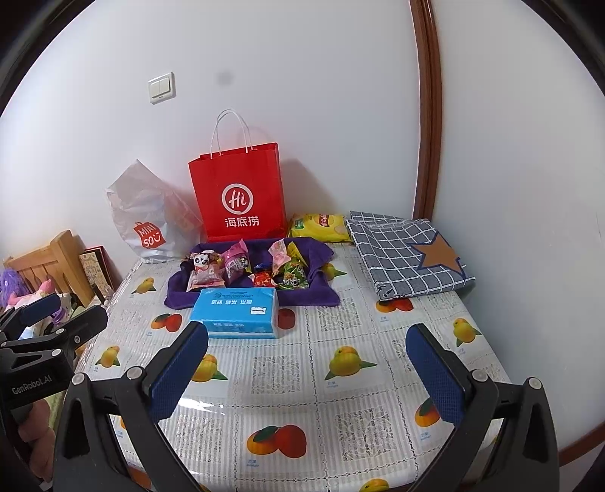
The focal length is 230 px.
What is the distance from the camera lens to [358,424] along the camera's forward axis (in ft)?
0.873

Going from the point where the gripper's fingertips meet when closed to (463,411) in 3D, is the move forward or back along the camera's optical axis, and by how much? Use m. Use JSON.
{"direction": "back", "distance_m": 0.077}

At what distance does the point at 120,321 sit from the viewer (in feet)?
1.388

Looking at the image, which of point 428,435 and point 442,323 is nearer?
point 428,435

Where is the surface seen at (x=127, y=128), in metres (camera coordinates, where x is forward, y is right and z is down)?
(0.499, -0.586, -0.419)

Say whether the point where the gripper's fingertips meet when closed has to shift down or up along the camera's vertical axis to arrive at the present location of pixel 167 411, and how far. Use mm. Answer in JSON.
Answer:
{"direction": "down", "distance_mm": 21}

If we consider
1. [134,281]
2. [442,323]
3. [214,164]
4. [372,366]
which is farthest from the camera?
[134,281]

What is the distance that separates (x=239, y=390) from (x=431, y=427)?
0.996 ft

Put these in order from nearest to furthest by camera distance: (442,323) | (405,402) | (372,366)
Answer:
(405,402) → (372,366) → (442,323)

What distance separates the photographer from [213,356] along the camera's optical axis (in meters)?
0.371

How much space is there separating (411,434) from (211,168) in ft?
2.197

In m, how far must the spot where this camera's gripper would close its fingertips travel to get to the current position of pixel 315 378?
0.258

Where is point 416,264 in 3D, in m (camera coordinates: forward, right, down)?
(0.529, 0.266, 0.017)

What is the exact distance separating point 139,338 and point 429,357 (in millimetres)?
535

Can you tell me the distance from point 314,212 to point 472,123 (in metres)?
0.553

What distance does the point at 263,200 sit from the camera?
0.568 metres

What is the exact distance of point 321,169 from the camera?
0.668 metres

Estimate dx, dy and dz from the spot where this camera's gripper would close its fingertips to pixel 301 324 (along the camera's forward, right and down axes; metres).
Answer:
(0.303, -0.013, 0.092)

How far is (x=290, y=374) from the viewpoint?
343mm

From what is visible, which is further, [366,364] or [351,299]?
[351,299]

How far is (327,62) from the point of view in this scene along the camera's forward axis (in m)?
0.483

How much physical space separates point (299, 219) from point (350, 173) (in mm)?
215

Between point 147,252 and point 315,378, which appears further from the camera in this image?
point 147,252

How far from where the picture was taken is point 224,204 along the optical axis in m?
0.571

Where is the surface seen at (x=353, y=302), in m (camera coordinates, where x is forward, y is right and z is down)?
(0.469, 0.095, 0.092)

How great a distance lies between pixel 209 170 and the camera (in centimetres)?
51.4

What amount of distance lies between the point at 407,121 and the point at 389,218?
33.0cm
